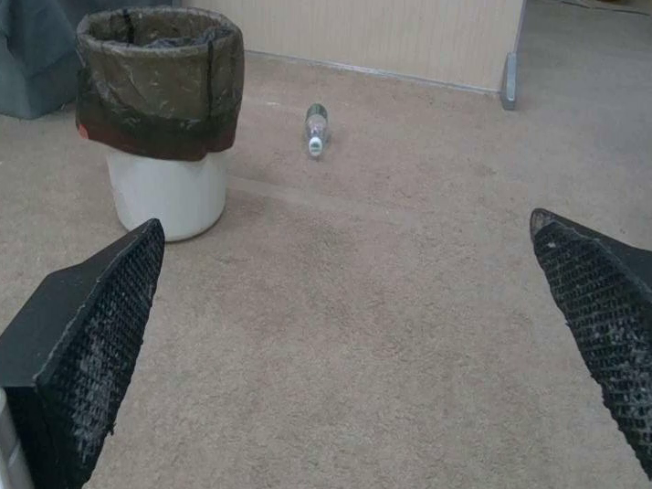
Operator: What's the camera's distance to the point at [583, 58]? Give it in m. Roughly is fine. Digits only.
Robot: 2.04
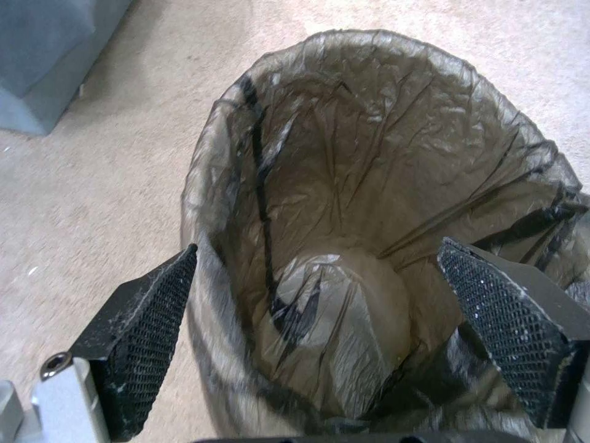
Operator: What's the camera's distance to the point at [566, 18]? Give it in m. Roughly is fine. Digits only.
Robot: 0.73
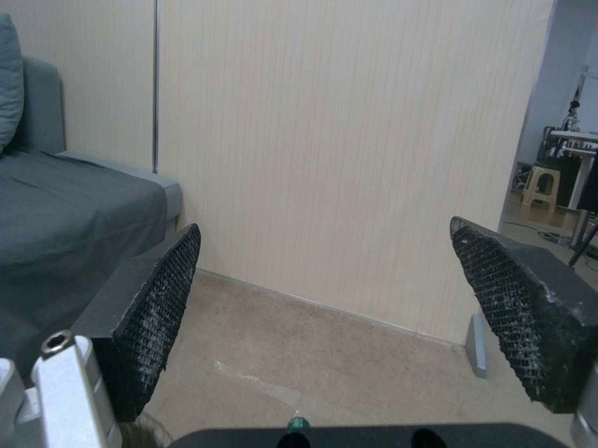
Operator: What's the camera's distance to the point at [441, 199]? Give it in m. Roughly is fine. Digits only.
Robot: 1.04
